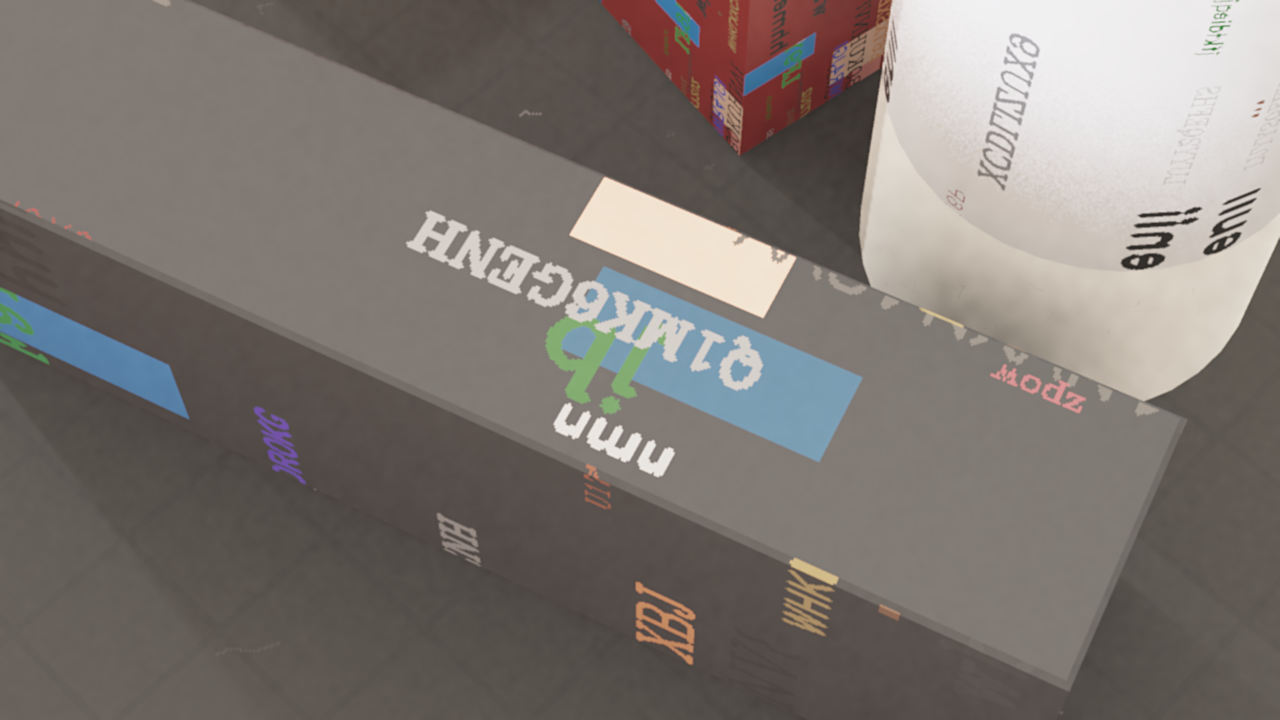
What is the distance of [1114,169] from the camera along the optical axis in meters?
0.277

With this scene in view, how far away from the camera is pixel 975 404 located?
0.915ft

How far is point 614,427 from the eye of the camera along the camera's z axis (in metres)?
0.278

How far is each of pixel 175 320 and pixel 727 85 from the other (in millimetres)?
94

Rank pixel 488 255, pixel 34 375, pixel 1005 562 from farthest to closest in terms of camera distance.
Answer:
pixel 34 375 > pixel 488 255 > pixel 1005 562

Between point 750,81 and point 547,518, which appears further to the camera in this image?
point 750,81

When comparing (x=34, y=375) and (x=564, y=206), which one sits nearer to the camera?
(x=564, y=206)

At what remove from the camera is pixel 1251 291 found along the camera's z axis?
0.327 metres

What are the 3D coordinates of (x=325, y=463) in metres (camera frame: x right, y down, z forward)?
(-0.044, 0.014, 0.315)

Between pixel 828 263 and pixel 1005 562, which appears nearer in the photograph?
pixel 1005 562

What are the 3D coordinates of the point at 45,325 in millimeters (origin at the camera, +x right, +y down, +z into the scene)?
(-84, -5, 322)

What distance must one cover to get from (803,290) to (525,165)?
0.040 metres

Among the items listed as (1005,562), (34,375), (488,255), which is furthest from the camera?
(34,375)

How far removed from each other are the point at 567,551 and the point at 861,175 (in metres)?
0.087

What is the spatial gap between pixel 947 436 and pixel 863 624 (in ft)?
0.082

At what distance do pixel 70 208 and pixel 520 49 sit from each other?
0.094 m

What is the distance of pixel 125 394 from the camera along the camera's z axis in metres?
0.330

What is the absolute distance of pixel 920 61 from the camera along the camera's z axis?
0.946 feet

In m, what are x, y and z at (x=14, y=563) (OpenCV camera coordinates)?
(-0.088, 0.029, 0.321)

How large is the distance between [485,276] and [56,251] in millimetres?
58

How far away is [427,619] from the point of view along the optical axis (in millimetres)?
317

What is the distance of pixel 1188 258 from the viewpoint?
0.297 metres

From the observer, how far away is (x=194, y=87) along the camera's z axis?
0.302 metres
